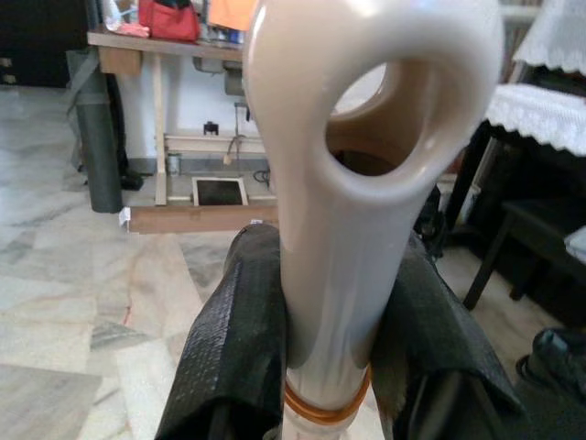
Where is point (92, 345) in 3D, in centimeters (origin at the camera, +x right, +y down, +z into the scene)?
(-55.1, 34.4, 100.3)

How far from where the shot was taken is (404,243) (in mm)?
60

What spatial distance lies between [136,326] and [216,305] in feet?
3.755

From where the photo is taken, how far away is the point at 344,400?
8.6 cm

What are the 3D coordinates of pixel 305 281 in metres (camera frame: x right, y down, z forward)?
(0.001, 0.011, 0.062)

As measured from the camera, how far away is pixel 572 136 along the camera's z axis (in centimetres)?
105.5

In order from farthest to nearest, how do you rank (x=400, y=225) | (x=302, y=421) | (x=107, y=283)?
(x=107, y=283)
(x=302, y=421)
(x=400, y=225)

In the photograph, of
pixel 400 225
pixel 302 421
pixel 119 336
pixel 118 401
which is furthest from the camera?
pixel 119 336

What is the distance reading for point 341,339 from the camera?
0.225 ft

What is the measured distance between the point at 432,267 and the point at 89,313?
4.017 ft

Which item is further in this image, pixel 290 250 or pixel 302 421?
pixel 302 421

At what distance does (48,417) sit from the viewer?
0.840m

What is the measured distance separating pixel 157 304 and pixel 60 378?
1.011 feet

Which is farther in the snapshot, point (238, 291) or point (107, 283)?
point (107, 283)

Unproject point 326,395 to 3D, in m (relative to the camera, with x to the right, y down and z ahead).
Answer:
(0.007, 0.040, 0.083)

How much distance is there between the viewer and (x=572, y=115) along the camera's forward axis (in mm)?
1053

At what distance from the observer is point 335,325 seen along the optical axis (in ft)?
0.216

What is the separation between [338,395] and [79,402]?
3.362 feet

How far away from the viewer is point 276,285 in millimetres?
68

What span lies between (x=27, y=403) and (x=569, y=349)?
1.286 meters

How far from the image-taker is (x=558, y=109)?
3.580 feet

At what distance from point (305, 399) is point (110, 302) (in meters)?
1.214

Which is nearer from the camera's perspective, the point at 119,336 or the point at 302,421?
the point at 302,421
